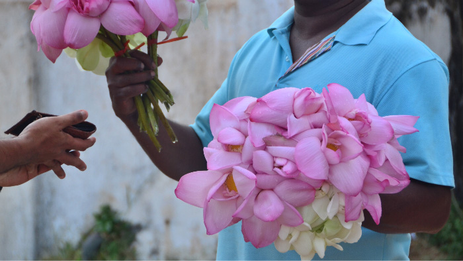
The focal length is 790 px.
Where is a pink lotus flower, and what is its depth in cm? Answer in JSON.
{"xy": [217, 194], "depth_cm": 123.5}
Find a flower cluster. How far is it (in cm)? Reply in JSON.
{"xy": [298, 167], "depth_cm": 118.2}
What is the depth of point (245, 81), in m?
1.738
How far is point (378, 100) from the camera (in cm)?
148.6
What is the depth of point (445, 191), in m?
1.458
